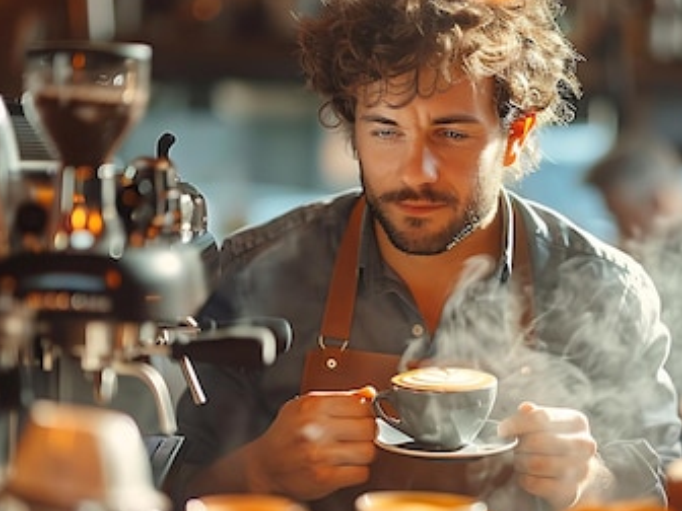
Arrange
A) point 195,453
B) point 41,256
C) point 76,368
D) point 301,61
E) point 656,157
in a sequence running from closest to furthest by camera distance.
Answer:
point 41,256, point 76,368, point 195,453, point 301,61, point 656,157

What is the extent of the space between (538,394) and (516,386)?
4cm

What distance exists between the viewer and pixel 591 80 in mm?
6124

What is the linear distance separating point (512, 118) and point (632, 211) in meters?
2.36

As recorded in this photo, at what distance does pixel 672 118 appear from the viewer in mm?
6744

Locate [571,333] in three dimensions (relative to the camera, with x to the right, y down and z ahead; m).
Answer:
(0.42, 0.14, 2.97)

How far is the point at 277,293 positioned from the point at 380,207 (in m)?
0.27

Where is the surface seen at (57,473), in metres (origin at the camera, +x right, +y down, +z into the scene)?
(-0.30, 0.23, 1.72)

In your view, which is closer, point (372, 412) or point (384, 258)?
point (372, 412)

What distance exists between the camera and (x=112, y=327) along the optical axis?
189 cm

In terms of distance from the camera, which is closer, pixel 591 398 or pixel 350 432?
pixel 350 432

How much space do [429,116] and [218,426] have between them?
0.66 meters

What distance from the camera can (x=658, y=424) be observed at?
278cm

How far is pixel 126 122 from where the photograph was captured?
6.59ft

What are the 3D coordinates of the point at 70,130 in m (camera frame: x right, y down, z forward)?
(-0.33, -0.15, 1.98)

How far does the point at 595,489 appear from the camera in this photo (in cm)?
249

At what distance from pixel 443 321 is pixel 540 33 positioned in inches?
24.3

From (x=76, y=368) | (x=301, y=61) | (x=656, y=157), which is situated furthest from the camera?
(x=656, y=157)

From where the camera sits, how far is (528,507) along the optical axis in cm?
269

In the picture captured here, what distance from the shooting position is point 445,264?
3077 millimetres

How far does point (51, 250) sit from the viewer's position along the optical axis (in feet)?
6.34

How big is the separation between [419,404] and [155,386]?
452mm

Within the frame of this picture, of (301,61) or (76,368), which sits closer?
(76,368)
